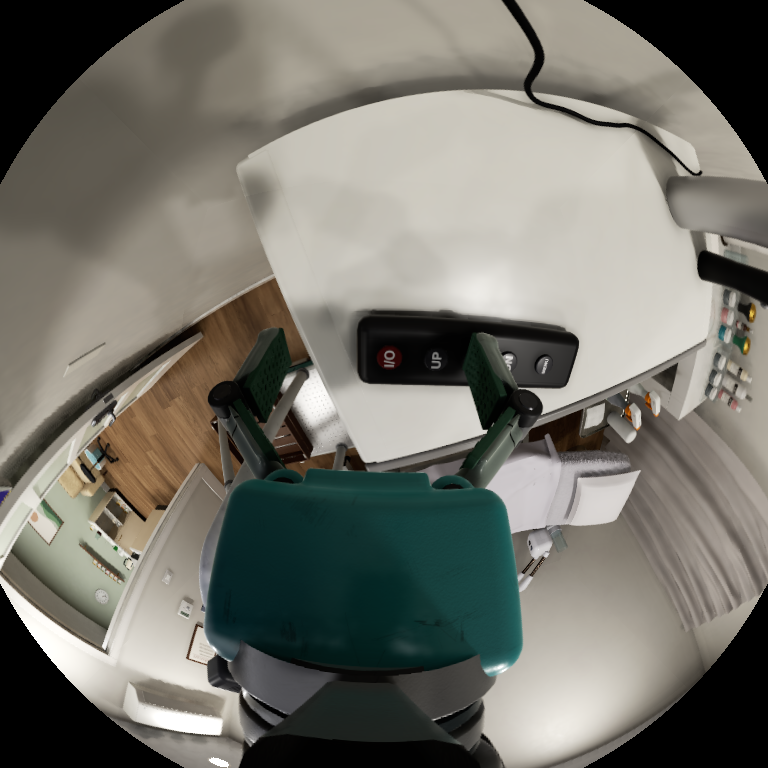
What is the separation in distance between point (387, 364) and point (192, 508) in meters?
2.57

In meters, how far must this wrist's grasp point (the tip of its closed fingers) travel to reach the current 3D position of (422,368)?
0.03

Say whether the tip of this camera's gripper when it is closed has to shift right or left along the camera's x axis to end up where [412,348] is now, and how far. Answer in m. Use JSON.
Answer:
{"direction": "right", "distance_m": 0.019}

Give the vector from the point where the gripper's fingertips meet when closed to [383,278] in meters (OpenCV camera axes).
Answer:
(0.003, -0.040, 0.005)

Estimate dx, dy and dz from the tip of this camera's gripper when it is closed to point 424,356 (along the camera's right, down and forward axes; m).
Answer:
(0.026, 0.005, 0.007)

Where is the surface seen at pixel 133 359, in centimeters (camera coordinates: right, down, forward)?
(-146.7, -14.3, 102.1)

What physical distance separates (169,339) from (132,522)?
438.0 cm

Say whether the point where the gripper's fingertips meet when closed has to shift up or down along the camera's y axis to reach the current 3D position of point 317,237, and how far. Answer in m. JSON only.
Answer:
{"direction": "up", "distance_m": 0.063}

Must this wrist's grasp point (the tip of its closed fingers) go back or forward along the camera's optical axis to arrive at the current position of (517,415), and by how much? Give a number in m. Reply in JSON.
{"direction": "back", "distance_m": 0.046}

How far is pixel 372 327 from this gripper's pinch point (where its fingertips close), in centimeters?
1.1

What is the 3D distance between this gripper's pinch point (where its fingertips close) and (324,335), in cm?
4.1

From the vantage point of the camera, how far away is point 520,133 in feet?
0.30

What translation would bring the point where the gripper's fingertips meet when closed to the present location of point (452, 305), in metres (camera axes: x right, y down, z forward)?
(0.045, -0.027, 0.012)

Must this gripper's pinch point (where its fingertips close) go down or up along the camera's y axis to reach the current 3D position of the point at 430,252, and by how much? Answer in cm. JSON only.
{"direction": "up", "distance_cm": 5.4}

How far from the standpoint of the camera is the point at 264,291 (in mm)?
1328

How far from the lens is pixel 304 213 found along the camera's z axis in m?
0.12

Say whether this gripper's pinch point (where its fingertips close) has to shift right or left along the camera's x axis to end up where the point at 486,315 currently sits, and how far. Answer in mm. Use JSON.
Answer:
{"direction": "right", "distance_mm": 67}

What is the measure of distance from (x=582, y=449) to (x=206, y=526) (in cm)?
351.8

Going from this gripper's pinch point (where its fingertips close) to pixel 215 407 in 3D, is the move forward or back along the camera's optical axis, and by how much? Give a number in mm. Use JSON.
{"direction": "back", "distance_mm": 48}

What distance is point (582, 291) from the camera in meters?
0.14
